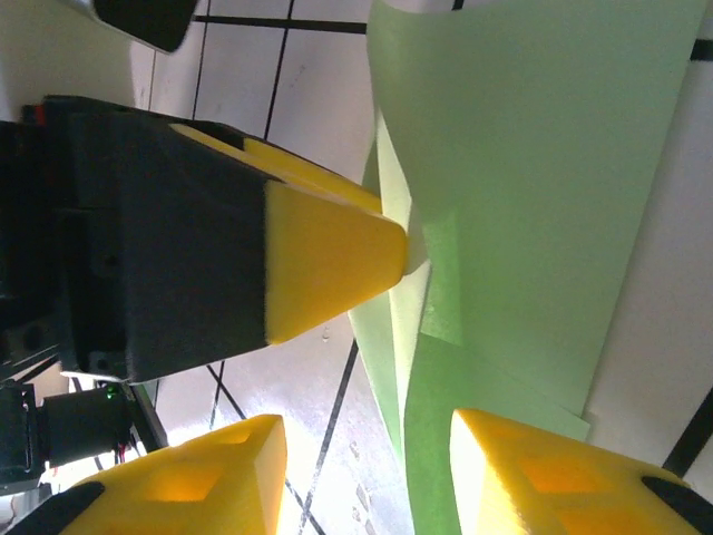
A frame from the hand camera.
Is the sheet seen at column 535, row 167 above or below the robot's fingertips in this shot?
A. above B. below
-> A.
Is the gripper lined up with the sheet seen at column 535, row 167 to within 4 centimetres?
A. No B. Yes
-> A.
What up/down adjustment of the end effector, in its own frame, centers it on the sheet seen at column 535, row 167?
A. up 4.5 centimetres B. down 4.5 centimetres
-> A.
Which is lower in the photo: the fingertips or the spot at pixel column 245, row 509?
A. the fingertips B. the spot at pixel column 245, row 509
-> B.
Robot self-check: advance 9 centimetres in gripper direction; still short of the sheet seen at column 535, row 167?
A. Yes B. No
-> B.
